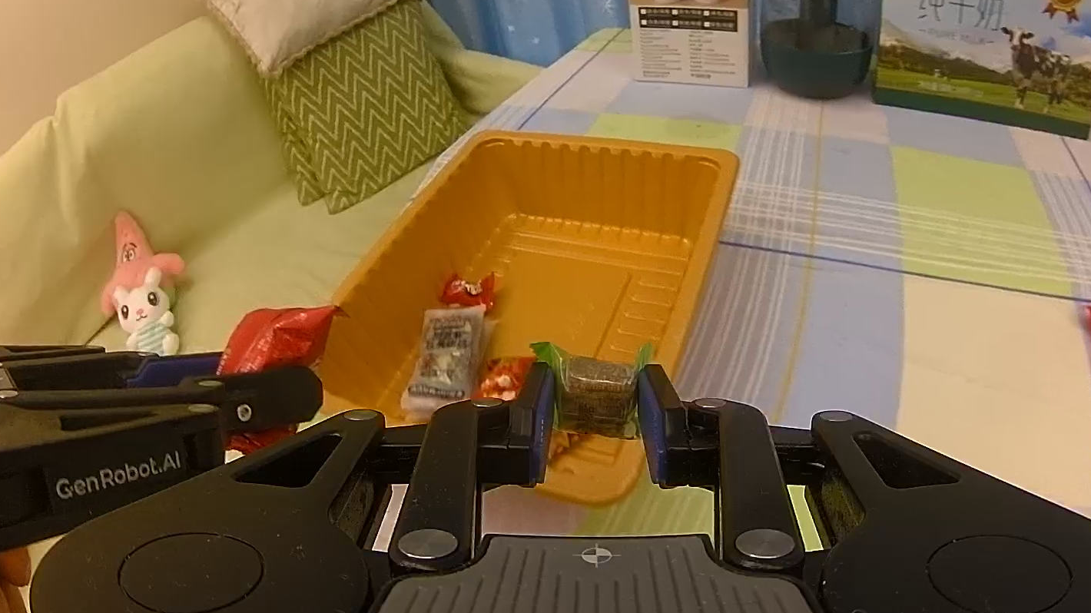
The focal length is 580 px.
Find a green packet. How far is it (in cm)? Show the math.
Pixel: (595, 400)
Endpoints: (590, 433), (591, 358)
Span in the image = sqrt((591 - 590)^2 + (433 - 358)^2) = 75 px
True span: about 1.9 cm
Depth = focal length * true span / span in the image = 580 * 1.9 / 75 = 14.7 cm
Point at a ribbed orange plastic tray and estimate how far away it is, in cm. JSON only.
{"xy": [595, 237], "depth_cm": 44.1}
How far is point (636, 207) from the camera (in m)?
0.432
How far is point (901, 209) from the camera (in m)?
0.420
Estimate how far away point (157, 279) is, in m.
0.903
